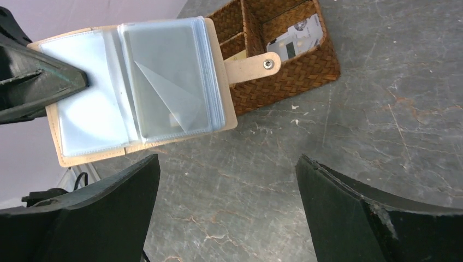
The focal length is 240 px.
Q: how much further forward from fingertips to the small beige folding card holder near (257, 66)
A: ~10.5 centimeters
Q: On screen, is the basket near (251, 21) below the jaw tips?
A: Nope
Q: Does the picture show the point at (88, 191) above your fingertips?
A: Nope
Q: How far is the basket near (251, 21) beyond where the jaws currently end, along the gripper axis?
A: ~32.8 centimeters
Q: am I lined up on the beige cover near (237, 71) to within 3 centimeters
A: Yep
